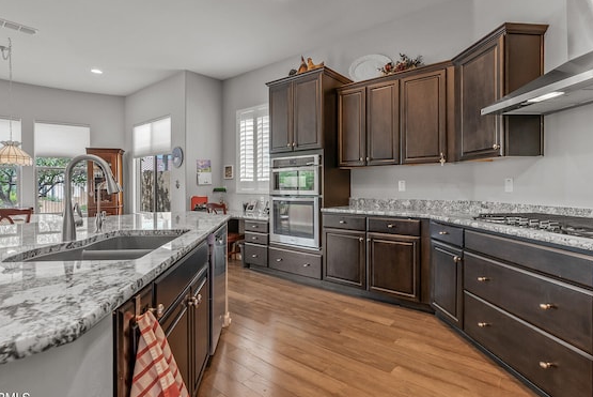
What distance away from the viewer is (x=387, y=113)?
3.45 metres

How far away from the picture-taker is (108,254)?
67.2 inches

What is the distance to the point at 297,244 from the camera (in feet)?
13.0

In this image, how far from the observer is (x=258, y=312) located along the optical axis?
3014 millimetres

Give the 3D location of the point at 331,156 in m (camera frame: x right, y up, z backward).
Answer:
(0.42, 0.49, -3.84)

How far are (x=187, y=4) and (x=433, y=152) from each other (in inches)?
118

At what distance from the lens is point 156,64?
16.8 feet

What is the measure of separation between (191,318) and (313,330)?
4.39ft

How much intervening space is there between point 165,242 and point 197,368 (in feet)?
2.31

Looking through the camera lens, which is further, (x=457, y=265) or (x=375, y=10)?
(x=375, y=10)

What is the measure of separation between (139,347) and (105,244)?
1.12 m

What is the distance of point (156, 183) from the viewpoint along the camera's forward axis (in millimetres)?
6123

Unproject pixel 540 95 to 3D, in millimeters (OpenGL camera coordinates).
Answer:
(1449, 611, -1923)

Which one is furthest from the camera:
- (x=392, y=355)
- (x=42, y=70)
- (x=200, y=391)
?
(x=42, y=70)

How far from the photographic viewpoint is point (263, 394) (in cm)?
187

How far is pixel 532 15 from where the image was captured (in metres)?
2.65

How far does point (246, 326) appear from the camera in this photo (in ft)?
8.93

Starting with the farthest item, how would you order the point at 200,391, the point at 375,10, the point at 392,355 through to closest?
1. the point at 375,10
2. the point at 392,355
3. the point at 200,391

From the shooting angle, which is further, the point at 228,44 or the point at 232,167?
the point at 232,167

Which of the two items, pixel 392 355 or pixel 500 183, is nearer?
pixel 392 355

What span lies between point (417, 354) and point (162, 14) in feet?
13.6

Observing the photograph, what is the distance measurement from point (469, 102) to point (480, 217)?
1014mm

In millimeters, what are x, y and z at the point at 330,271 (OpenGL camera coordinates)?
(378, -802, -3637)
